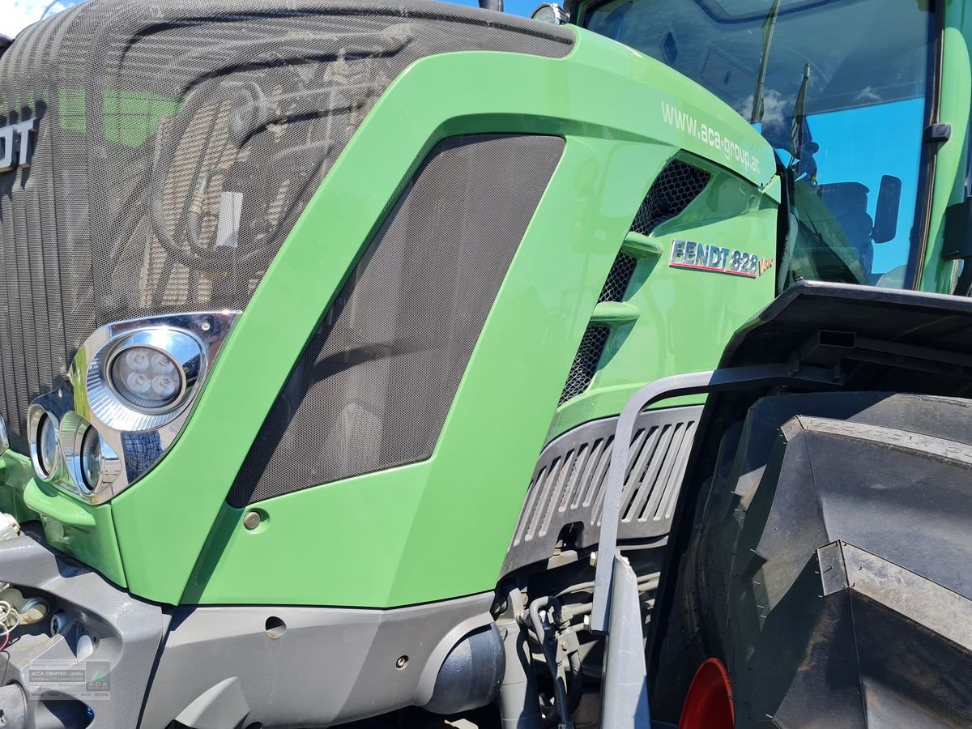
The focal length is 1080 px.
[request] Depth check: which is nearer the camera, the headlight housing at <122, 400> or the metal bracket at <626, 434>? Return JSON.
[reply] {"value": "headlight housing"}
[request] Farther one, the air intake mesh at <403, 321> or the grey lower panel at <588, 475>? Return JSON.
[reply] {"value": "grey lower panel"}
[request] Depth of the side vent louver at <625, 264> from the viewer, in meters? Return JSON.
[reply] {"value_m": 2.104}
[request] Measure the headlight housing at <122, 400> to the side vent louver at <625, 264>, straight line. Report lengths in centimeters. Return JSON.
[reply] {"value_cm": 99.1}
